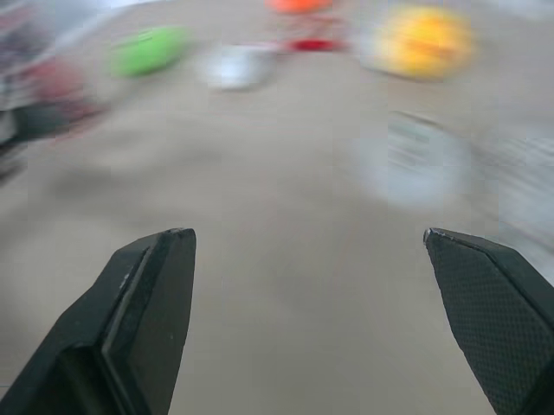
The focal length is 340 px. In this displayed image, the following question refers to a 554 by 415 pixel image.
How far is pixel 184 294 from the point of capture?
8.8cm

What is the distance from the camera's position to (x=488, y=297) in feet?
0.236

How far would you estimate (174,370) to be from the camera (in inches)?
2.96

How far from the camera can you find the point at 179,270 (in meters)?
0.084

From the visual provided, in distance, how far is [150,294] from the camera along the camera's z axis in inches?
2.52

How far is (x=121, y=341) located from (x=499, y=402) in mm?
74

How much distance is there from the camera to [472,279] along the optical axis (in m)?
0.079

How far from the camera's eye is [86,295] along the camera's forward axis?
0.063 m

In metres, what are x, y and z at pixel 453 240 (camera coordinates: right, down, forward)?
(0.046, 0.008, 0.089)

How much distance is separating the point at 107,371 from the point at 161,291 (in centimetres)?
1.8

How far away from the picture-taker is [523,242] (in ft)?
0.619

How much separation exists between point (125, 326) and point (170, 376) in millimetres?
22

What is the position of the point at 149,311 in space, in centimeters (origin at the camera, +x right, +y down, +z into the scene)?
(-2.4, 1.9, 6.3)

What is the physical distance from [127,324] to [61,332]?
0.011m

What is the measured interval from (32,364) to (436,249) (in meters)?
0.097

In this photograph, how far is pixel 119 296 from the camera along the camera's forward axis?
2.42 inches

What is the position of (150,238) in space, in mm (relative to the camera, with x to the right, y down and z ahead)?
(-30, 7, 80)
